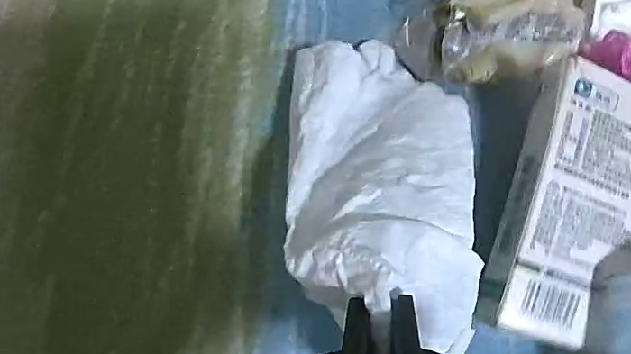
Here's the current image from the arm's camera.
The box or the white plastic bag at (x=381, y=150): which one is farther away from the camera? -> the box
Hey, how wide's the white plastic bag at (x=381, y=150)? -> Approximately 2.0 inches.
